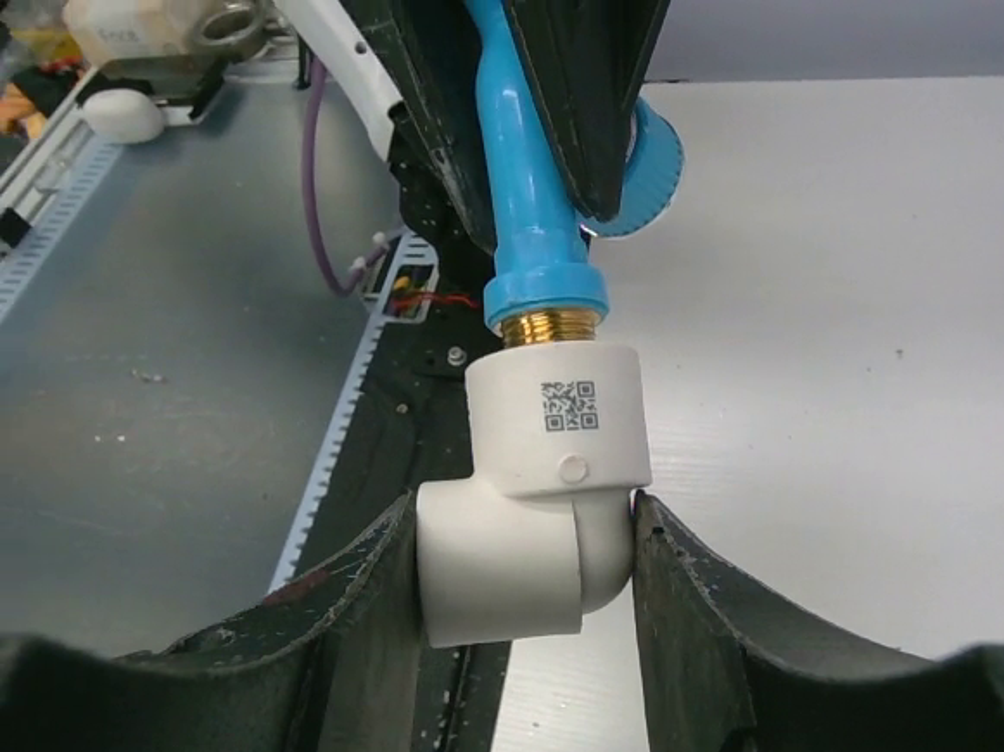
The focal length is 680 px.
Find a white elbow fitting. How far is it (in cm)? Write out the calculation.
Pixel: (527, 540)
Opposite edges: (517, 348), (546, 633)
Size in pixels = √((546 - 517)² + (633 - 348)²) = 286 px
Physical size ≈ 5.6 cm
Distance from the camera = focal length × physical size / size in pixels = 680 × 5.6 / 286 = 13.3 cm
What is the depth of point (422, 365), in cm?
48.3
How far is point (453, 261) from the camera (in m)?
0.476
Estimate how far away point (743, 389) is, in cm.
44.2
